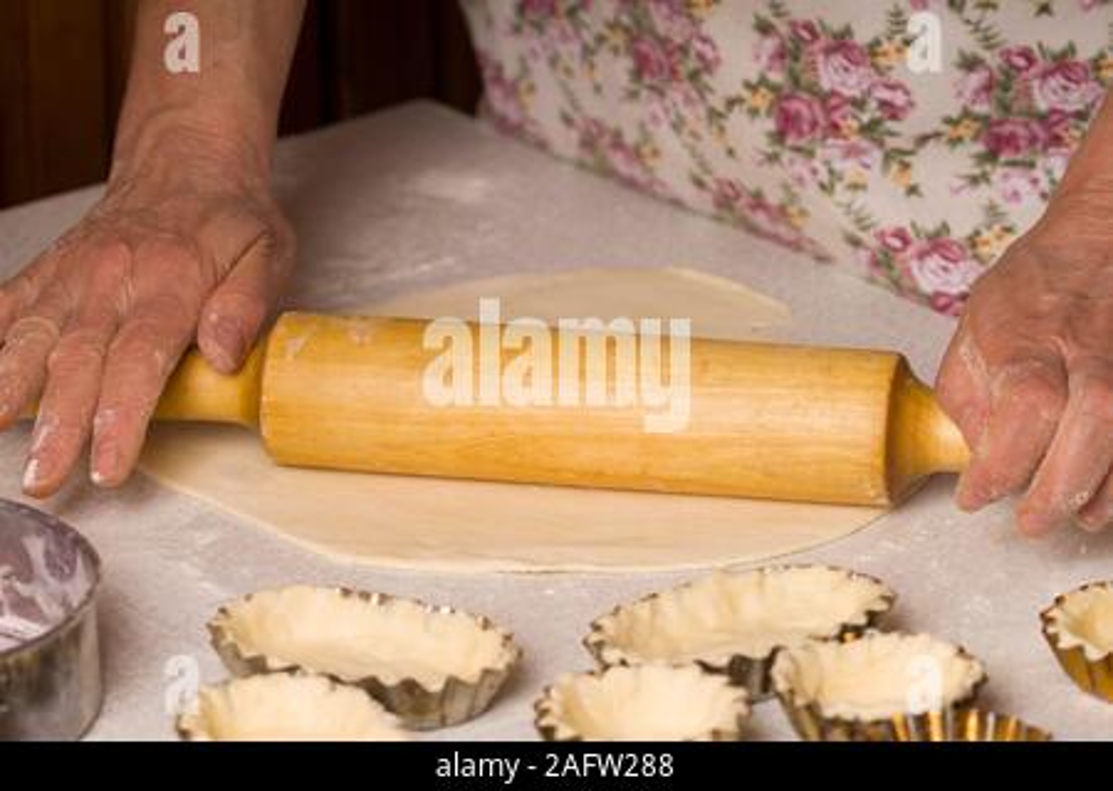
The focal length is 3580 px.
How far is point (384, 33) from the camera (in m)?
1.96
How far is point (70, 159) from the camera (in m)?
1.87
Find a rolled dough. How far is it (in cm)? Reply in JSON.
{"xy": [513, 507], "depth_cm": 135.3}
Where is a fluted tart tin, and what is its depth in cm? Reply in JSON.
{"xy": [372, 648], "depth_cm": 122.4}
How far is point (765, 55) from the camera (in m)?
1.57
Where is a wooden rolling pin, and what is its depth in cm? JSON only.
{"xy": [582, 448], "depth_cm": 134.6}
